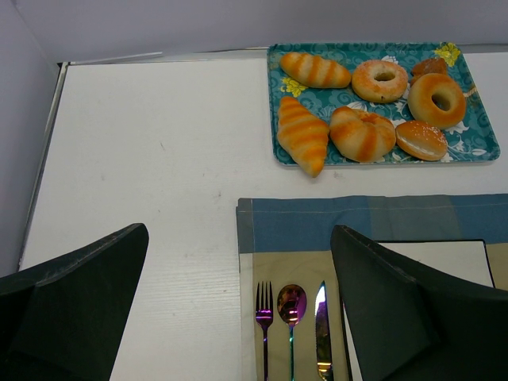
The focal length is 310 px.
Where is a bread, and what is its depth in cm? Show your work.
Position in the image: (302, 134)
Edges: (278, 117), (325, 155)
Size in pixels = sqrt((325 - 278)^2 + (155 - 117)^2) = 60 px
Physical size: about 10.0 cm
Depth = focal length * physical size / size in pixels = 310 * 10.0 / 60 = 51.7 cm
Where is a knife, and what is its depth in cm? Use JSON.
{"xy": [323, 343], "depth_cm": 40.3}
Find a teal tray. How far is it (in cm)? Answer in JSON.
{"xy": [471, 139], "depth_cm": 52.8}
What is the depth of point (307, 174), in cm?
50.2
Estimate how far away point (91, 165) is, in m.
0.509
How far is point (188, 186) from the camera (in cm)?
49.4
